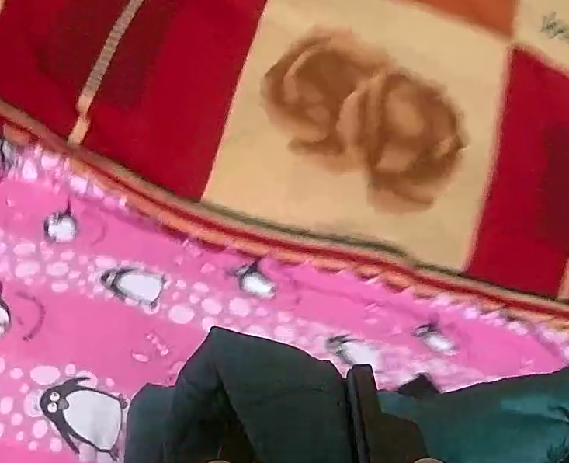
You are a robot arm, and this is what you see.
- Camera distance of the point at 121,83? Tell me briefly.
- Looks like 42.9 cm.
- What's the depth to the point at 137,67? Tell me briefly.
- 43.5 cm or so.
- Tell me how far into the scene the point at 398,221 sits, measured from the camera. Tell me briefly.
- Somewhere near 46.0 cm.
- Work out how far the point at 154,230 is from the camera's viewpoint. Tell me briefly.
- 44.3 cm from the camera.
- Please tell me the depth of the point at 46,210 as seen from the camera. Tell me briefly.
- It's about 41.9 cm away.
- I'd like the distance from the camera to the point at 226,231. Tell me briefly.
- Estimated at 45.1 cm.
